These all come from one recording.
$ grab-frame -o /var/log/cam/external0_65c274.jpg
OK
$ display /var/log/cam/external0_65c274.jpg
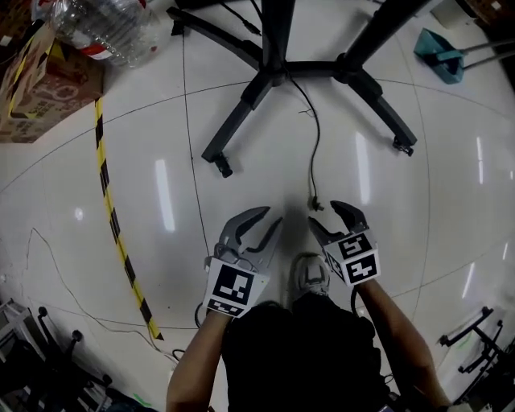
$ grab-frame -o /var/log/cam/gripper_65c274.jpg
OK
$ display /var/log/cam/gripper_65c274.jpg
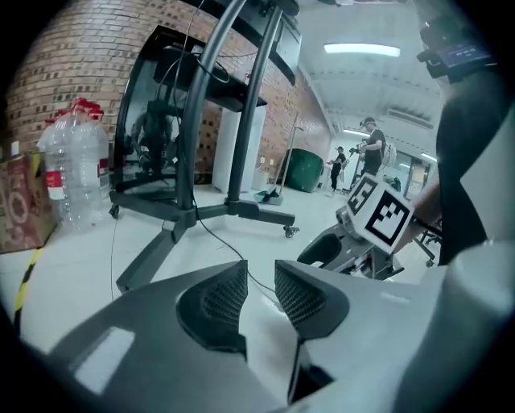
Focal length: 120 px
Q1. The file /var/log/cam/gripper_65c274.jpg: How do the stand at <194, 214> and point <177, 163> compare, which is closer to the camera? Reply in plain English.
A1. Of point <177, 163> and the stand at <194, 214>, the one nearer the lens is point <177, 163>.

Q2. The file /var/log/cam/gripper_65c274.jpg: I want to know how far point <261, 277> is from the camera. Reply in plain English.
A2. Point <261, 277> sits 321 mm from the camera.

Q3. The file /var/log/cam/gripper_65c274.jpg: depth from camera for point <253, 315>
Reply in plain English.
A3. The z-distance from the camera to point <253, 315> is 211 mm.

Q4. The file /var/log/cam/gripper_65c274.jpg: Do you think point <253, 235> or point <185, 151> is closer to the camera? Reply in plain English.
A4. Of point <253, 235> and point <185, 151>, the lower depth value goes to point <185, 151>.

